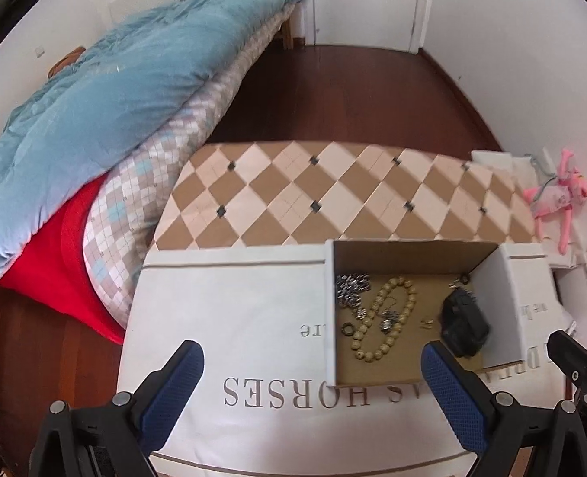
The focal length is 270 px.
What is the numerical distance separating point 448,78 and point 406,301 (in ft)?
5.95

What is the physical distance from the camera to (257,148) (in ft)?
1.29

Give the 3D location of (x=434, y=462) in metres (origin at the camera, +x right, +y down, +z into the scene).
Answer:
(0.138, 0.219, 0.163)

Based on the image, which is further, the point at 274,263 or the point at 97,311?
the point at 97,311

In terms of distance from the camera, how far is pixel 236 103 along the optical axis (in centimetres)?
129.8

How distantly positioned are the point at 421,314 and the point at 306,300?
124mm

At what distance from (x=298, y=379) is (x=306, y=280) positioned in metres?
0.10

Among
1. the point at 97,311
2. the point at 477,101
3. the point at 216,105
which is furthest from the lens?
the point at 477,101

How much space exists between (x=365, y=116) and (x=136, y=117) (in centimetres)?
107.6

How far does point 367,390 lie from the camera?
215mm

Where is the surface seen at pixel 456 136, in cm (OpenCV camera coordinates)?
(79.7, -53.8, 107.8)

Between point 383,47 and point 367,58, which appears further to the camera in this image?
point 383,47

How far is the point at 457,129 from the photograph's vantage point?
3.618 feet

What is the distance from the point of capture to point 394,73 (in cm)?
144.0

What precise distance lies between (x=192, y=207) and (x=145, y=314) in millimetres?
155

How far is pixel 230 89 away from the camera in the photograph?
23.22 inches

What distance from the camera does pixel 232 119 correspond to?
1.21m

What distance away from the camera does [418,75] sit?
4.709ft

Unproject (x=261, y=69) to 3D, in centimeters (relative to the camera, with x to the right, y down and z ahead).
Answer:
(-23.2, -114.8, 153.2)

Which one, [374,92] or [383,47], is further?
[383,47]

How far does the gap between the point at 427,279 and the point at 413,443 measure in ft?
0.58

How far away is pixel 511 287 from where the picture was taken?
0.18m

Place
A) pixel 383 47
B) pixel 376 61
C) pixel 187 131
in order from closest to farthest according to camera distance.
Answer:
1. pixel 187 131
2. pixel 376 61
3. pixel 383 47
